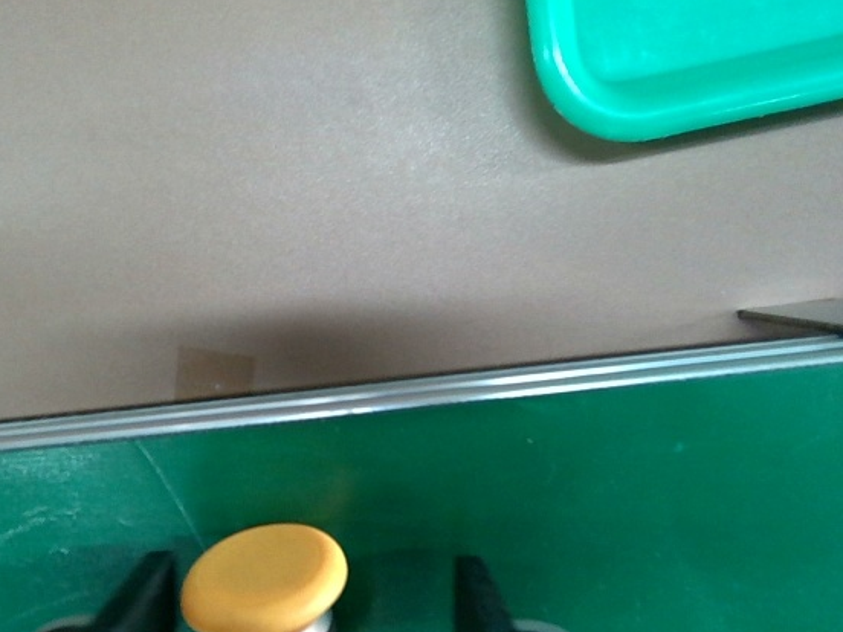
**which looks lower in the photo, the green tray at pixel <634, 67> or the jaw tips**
The jaw tips.

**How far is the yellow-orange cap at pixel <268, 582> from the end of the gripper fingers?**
Approx. 39 mm.

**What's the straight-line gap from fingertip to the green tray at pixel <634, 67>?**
Approx. 187 mm.

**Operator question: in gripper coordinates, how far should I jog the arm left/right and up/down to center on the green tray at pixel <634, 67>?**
101 mm to the right, then 152 mm up.

